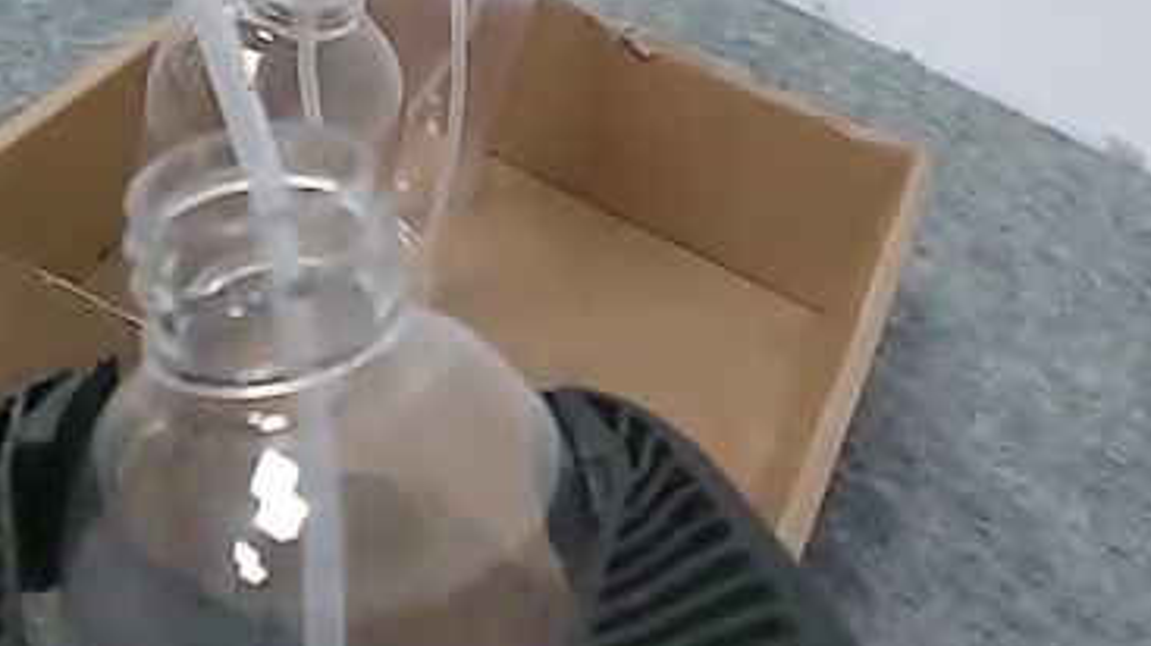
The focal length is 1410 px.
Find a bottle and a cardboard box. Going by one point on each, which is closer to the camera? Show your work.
Bottle: at (462, 506), depth ~ 11.1 cm
Cardboard box: at (685, 243), depth ~ 33.4 cm
Depths: 11.1 < 33.4
Closer to the camera: bottle
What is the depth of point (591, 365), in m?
0.298
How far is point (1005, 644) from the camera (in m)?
0.259
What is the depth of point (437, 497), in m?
0.111
